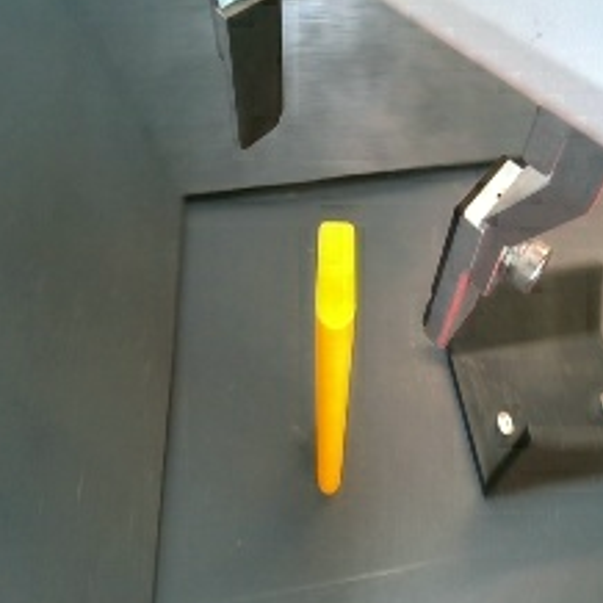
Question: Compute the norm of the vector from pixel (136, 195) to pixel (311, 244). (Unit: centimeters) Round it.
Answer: 15 centimeters

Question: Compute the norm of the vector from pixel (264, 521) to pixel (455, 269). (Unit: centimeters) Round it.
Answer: 20 centimeters

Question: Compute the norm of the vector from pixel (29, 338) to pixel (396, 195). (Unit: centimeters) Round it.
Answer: 30 centimeters

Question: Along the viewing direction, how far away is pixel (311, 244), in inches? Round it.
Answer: 15 inches

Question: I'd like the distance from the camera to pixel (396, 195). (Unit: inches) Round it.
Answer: 16 inches

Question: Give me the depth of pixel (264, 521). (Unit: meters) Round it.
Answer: 0.28 meters

